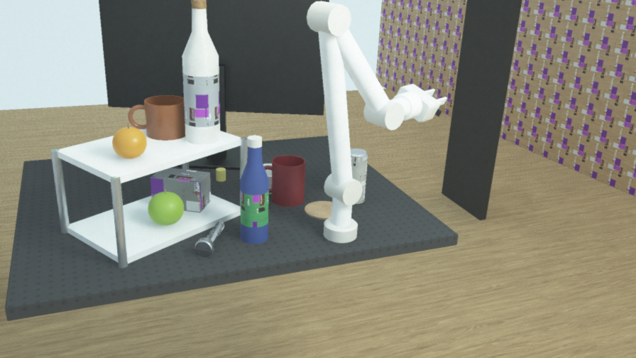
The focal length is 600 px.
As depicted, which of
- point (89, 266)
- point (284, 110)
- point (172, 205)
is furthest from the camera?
point (284, 110)

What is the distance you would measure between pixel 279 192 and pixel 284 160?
91mm

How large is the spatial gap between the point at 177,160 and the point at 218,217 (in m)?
0.208

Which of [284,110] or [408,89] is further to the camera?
[284,110]

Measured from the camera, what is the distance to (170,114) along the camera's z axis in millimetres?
1312

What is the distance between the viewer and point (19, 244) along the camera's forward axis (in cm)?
125.3

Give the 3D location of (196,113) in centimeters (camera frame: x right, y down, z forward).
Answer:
(-26.0, -14.0, 128.9)

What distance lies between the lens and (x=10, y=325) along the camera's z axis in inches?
97.93

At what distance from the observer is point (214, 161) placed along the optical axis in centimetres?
171.8

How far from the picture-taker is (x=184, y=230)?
131.4cm

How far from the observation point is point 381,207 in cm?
150.1

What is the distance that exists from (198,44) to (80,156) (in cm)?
33.0

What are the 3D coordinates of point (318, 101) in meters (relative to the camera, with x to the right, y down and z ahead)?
(0.001, -0.218, 1.703)

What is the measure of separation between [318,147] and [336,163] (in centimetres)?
65.2

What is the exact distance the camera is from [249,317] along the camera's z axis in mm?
2615

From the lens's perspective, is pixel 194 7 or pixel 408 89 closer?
pixel 194 7

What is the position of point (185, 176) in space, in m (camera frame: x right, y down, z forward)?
(-0.308, -0.006, 1.402)

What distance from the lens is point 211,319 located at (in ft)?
8.492

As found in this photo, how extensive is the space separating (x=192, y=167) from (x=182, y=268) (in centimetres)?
54.2

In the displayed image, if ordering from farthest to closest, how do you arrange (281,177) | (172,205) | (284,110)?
(284,110)
(281,177)
(172,205)

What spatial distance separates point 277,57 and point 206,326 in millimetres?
1351

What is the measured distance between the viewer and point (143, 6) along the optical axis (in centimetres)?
159.9

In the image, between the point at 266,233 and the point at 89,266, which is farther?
the point at 266,233
